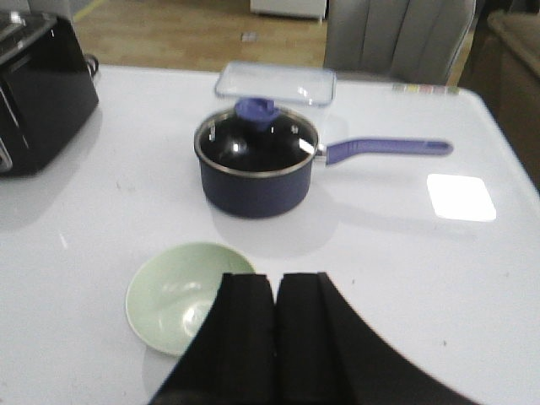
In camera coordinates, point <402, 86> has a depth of 0.90 m.
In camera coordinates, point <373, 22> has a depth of 1.54 m.
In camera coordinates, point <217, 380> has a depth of 0.07 m.
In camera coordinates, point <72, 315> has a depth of 0.46 m.
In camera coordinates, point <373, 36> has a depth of 1.57 m.
